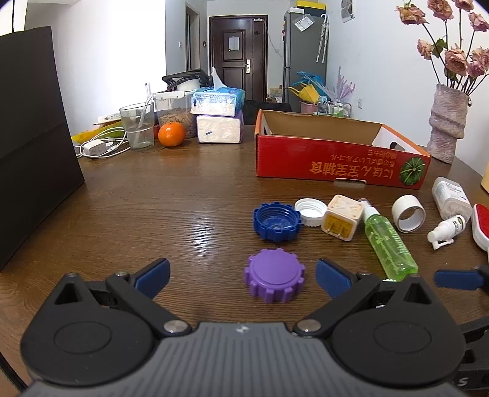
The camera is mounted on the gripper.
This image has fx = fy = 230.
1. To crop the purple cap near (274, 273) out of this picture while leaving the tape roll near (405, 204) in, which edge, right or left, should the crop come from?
left
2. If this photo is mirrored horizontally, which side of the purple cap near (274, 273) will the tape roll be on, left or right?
left
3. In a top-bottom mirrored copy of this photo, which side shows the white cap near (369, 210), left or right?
right
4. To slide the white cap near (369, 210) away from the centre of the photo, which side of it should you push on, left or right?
left
